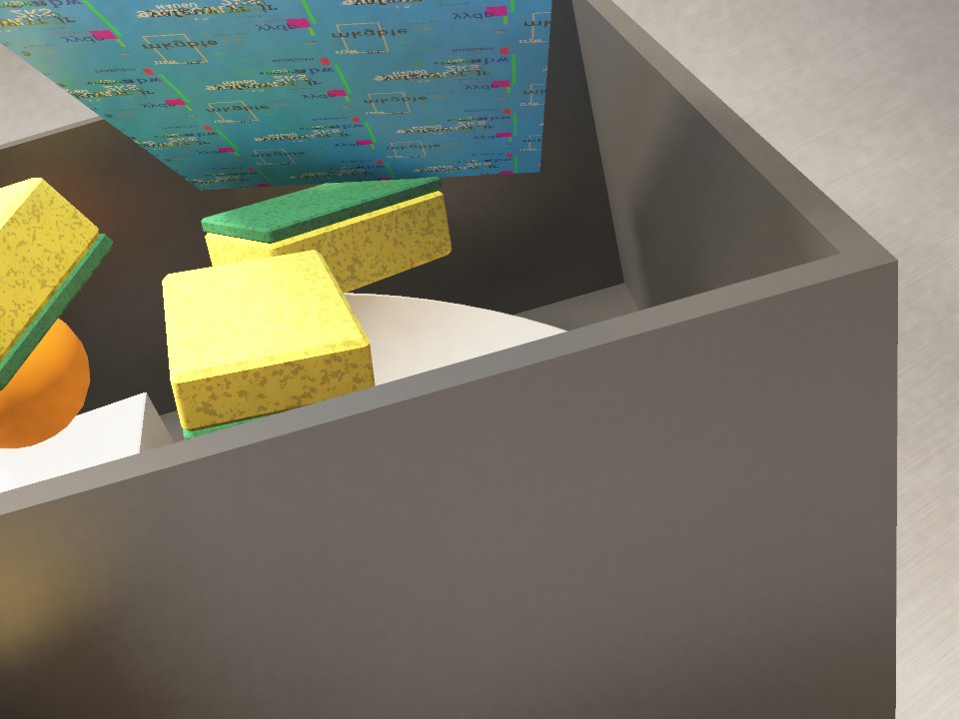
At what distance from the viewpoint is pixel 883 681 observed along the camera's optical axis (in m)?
0.278

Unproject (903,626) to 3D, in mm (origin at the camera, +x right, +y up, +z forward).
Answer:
(144, -91, 320)

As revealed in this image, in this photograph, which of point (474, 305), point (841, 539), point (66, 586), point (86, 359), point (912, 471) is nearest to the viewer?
point (66, 586)

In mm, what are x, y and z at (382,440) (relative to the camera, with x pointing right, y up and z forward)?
(-21, -18, 206)

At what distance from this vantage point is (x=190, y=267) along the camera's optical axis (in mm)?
493

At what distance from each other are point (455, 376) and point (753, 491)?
81 millimetres

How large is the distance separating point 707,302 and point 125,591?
148 millimetres

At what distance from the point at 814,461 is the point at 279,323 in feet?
0.522

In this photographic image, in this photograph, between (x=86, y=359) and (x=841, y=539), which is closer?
(x=841, y=539)

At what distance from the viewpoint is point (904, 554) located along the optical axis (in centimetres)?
34.3

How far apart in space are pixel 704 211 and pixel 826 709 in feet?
0.521

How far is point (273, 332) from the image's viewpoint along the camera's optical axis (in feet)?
0.930

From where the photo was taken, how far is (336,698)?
25.0 cm

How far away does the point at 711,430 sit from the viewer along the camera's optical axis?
0.710 feet

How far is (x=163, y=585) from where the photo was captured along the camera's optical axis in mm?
220

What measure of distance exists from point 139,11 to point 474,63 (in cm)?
9.9

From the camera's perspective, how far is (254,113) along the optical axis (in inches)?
13.01

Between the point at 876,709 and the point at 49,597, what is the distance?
0.235 meters

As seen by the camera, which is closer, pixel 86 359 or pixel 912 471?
pixel 912 471

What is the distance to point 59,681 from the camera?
233mm

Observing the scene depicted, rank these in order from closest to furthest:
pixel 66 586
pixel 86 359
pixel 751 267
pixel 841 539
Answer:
pixel 66 586 < pixel 841 539 < pixel 751 267 < pixel 86 359

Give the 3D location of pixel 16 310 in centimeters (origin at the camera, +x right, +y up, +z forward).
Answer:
(-15.9, 1.7, 32.3)

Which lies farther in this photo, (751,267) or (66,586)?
(751,267)
